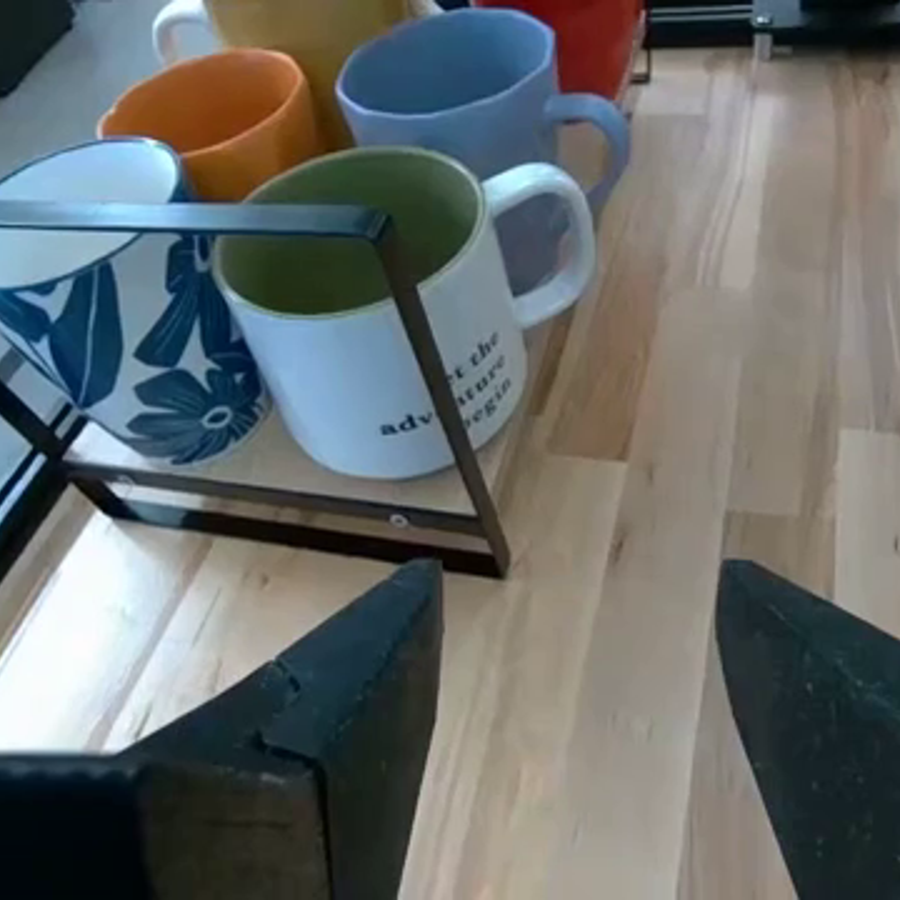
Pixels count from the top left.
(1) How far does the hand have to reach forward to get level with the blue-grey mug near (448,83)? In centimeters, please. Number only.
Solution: 29.0
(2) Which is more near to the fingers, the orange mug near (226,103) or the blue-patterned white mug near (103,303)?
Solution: blue-patterned white mug
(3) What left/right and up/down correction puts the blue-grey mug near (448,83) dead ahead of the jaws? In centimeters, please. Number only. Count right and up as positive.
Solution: (-4.2, 8.9)
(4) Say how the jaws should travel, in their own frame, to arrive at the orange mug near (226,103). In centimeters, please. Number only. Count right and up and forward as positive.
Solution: (-14.1, 8.1, 29.3)
